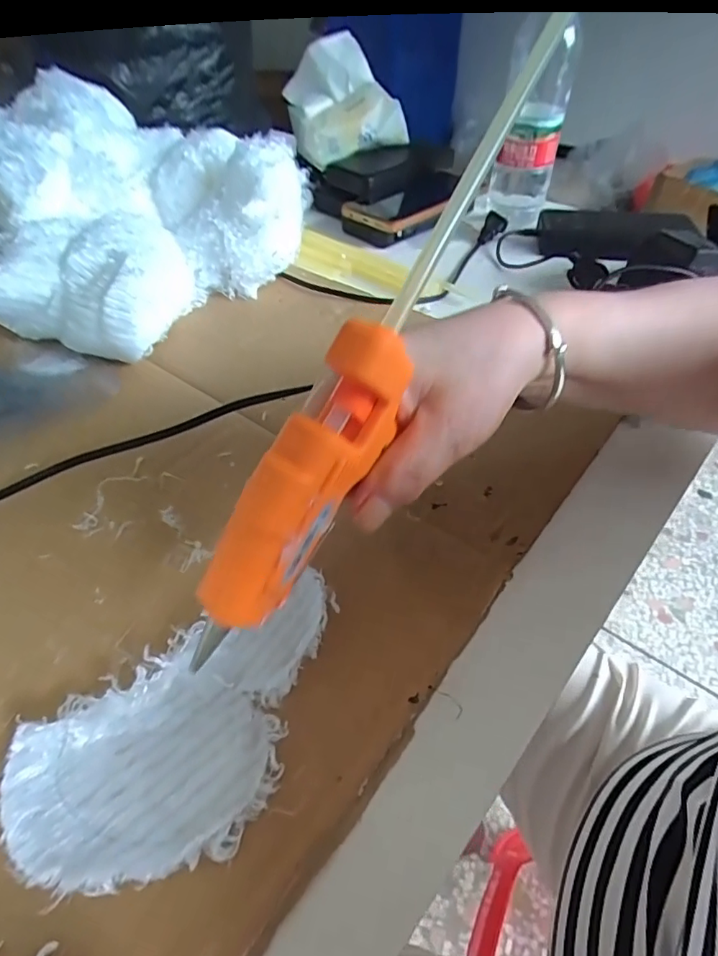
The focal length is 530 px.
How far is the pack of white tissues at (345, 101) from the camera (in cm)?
61.5
